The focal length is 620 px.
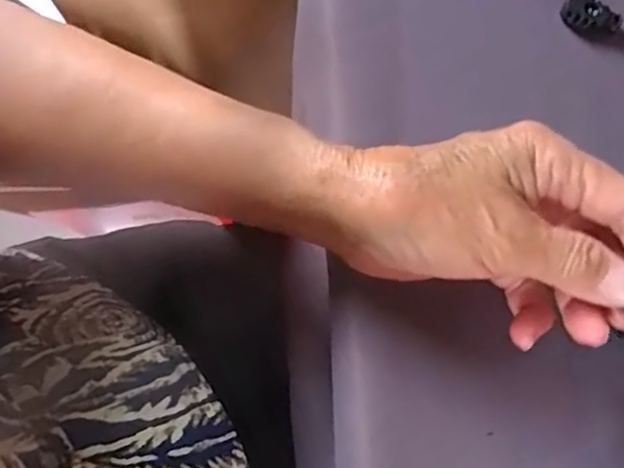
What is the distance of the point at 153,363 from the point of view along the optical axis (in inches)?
12.50

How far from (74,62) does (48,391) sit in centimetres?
14.4

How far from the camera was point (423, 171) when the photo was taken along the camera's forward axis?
0.735ft

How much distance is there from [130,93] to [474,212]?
0.15 metres

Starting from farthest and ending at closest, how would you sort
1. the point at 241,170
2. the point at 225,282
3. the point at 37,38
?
the point at 225,282, the point at 37,38, the point at 241,170

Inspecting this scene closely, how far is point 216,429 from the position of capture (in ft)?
1.05

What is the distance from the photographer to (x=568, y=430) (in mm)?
272

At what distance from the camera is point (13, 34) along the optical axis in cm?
26.9

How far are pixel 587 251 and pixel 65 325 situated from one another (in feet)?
0.80

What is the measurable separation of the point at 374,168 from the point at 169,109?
0.298ft

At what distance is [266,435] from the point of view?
447mm

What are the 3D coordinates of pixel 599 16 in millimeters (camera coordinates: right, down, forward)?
(142, -107, 306)

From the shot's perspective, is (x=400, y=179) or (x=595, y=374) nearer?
(x=400, y=179)

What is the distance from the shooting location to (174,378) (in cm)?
31.9

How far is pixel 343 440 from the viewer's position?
0.30 metres

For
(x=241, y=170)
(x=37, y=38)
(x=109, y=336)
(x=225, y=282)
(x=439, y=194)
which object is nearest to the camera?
(x=439, y=194)

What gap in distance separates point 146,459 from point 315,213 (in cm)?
14.0

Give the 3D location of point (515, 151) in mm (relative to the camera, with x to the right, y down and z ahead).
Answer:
(76, -31, 230)

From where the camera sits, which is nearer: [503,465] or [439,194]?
[439,194]

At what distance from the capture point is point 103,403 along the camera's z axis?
0.28 metres

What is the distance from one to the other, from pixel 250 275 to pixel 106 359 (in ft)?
0.42

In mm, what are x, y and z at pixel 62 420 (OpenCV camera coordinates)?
(-108, 81, 267)

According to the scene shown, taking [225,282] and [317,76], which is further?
[225,282]
